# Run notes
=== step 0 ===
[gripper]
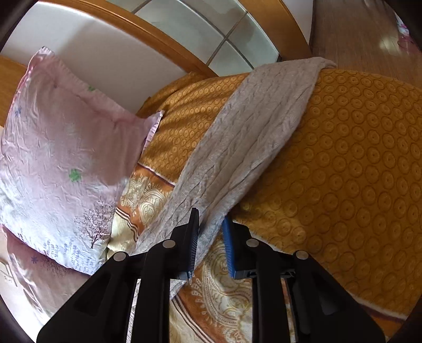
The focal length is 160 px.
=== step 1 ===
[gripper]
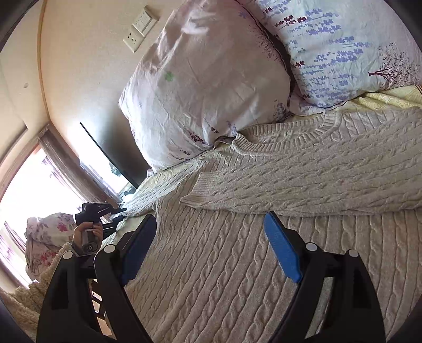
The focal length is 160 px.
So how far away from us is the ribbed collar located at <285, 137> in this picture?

25.3 cm or so.

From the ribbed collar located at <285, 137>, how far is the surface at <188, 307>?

About 28.3 cm.

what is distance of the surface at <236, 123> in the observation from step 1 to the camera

The camera is 32.2 cm from the surface at <236, 123> in the observation from step 1.

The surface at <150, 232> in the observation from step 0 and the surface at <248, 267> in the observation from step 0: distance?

Estimated: 14.6 cm.

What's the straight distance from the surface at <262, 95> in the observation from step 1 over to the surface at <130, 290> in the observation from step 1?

About 41.8 cm apart.

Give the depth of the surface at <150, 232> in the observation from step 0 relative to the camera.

The depth is 17.4 cm.

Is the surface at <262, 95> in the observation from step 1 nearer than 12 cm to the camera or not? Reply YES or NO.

NO.

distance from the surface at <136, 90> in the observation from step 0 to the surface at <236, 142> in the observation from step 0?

Around 33.4 cm, point to point.

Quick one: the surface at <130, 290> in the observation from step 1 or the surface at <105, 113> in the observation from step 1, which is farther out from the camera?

The surface at <105, 113> in the observation from step 1 is deeper.

